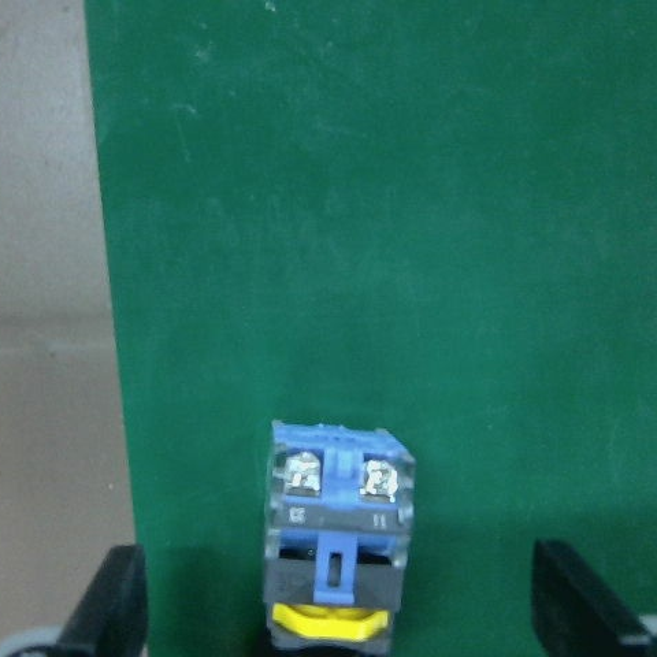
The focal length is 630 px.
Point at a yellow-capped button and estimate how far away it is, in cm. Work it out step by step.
Location: (340, 527)
Edge pixels: (264, 535), (410, 543)
Apparent span = √((410 − 264)² + (543 − 535)²) = 146 px
True span ≈ 3.2 cm
Depth = focal length × true span / apparent span = 630 × 3.2 / 146 = 13.8 cm
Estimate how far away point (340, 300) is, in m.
0.155
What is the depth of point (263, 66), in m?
0.152
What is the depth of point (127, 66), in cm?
15.1
